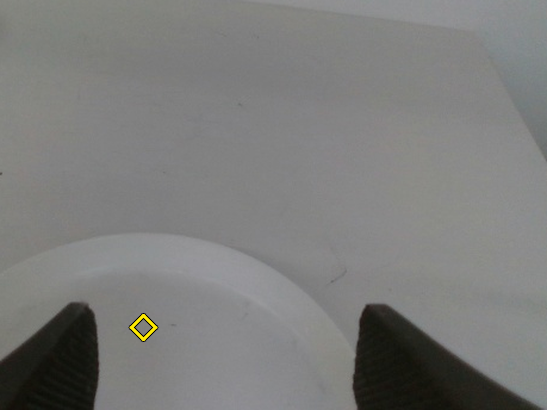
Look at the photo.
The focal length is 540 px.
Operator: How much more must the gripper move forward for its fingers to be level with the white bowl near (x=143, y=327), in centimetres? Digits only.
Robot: 11.1
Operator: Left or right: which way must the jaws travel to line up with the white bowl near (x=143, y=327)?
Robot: left
